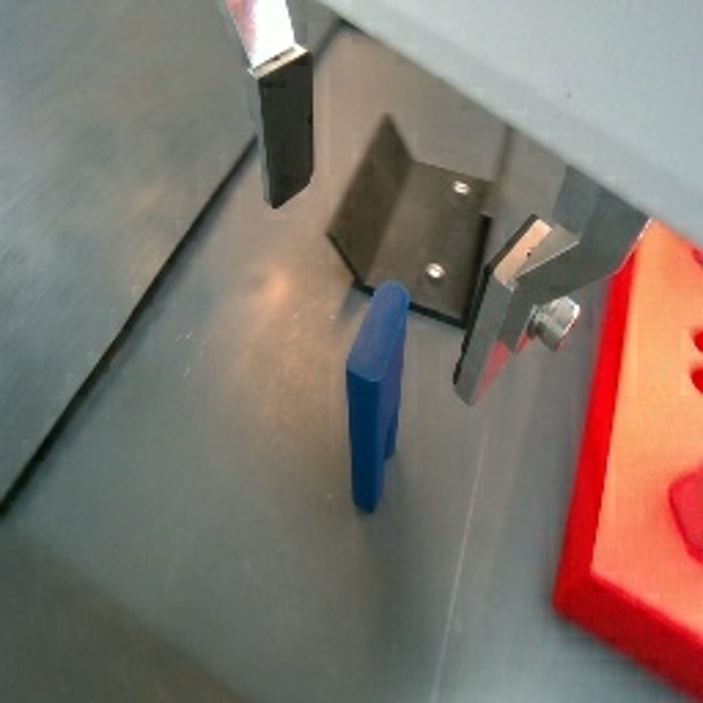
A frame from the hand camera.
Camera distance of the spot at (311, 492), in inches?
About 9.8 inches
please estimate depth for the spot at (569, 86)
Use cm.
About 6.4 centimeters
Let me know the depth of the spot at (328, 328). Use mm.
About 304 millimeters
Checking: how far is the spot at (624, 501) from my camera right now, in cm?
About 18.8 centimeters
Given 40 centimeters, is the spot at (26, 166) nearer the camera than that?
Yep
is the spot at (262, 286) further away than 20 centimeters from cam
Yep
